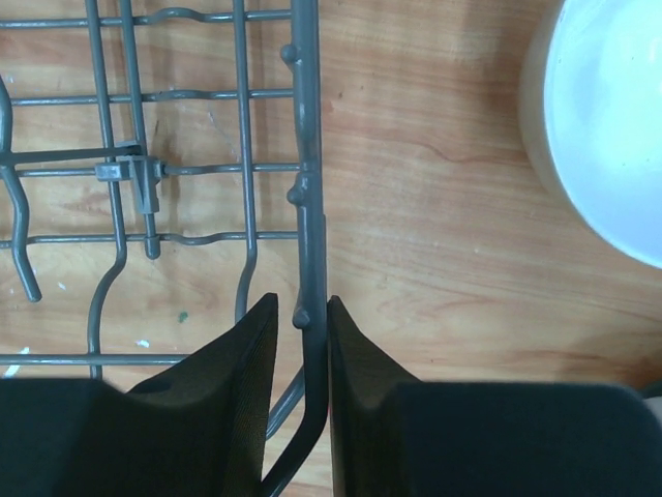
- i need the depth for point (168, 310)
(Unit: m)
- 0.210 metres
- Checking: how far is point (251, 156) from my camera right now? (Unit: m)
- 0.191 metres
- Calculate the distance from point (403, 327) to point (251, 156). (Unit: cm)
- 10.6 centimetres
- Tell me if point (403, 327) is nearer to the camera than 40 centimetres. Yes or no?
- yes
